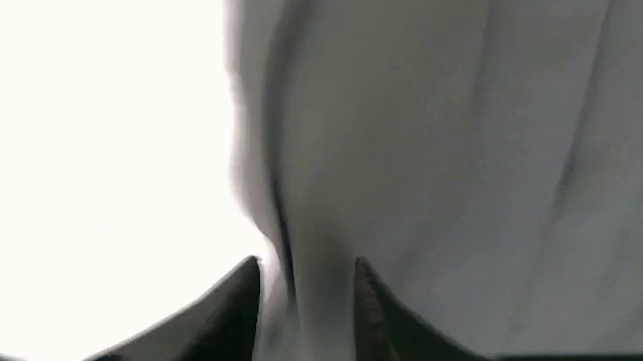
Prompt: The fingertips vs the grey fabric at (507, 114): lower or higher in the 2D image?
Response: lower

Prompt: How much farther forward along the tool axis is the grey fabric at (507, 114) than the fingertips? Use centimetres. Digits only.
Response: 8.1

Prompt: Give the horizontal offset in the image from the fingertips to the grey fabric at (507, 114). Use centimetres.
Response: 8.2 to the right

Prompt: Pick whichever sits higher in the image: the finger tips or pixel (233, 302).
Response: the finger tips

